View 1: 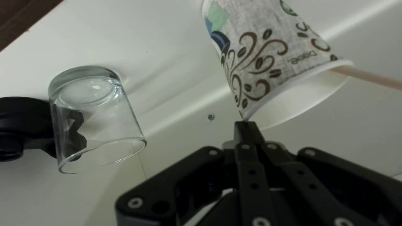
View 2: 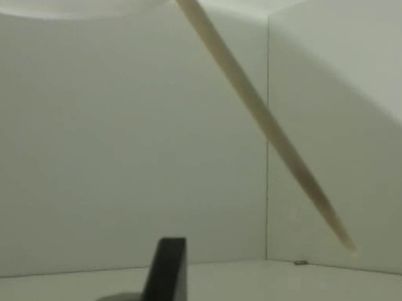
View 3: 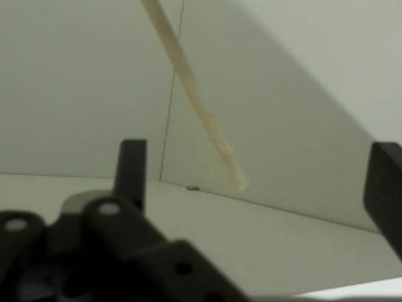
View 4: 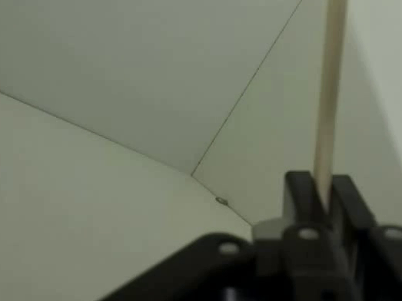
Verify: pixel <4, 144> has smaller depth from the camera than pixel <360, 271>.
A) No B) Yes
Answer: A
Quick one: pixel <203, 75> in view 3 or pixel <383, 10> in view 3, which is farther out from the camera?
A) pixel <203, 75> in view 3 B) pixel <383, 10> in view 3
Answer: A
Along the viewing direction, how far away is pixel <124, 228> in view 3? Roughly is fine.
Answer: 4 inches
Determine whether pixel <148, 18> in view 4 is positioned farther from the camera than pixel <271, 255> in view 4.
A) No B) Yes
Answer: B
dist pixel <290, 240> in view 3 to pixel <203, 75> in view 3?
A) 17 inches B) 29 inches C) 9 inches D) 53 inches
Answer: C
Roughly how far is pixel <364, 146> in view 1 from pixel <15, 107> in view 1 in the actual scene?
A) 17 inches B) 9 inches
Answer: A
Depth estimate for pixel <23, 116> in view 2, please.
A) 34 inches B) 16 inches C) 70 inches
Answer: B
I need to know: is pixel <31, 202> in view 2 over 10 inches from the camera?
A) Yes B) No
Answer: A
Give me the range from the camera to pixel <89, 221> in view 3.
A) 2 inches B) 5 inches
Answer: B
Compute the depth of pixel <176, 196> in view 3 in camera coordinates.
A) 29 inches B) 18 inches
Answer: B
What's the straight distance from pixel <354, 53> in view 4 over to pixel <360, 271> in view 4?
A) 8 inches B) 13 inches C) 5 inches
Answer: B
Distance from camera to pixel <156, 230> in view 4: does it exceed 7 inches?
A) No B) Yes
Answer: B
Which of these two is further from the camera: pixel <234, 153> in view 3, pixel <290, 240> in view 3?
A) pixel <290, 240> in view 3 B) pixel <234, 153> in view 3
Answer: B
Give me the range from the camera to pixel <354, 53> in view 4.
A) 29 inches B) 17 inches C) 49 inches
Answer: B
